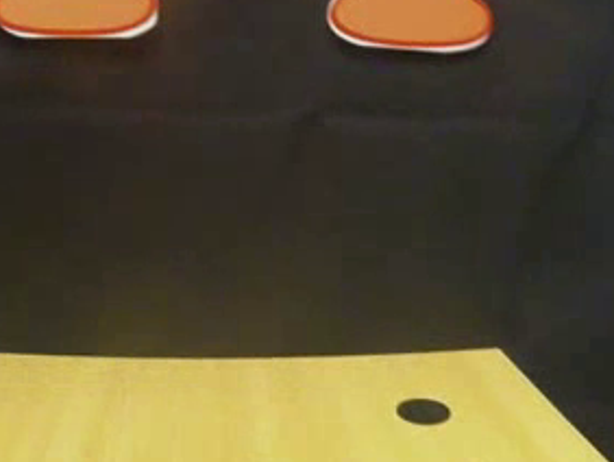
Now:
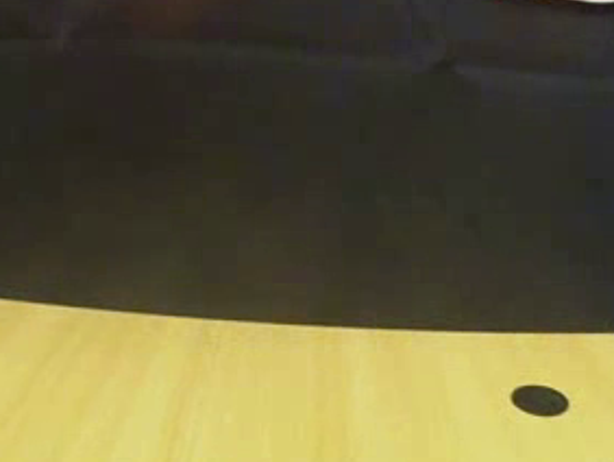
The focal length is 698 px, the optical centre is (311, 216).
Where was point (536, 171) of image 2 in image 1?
[404, 205]
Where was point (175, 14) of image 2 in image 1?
[70, 82]
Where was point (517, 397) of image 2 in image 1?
[402, 410]
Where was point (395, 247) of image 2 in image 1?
[281, 282]
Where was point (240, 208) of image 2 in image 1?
[138, 254]
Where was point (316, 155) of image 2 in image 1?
[203, 203]
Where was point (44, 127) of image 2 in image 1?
out of view
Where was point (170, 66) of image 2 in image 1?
[68, 129]
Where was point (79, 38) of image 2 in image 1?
out of view
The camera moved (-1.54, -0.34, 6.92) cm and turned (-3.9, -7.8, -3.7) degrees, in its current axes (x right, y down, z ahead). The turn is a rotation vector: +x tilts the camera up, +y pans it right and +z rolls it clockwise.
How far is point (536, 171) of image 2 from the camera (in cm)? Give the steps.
In image 1: (404, 205)
Lens distortion: too large to triangulate
Depth by eye ≈ 61.9 cm
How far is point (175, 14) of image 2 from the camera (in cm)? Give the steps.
In image 1: (70, 82)
Lens distortion: too large to triangulate
Depth by eye ≈ 54.7 cm
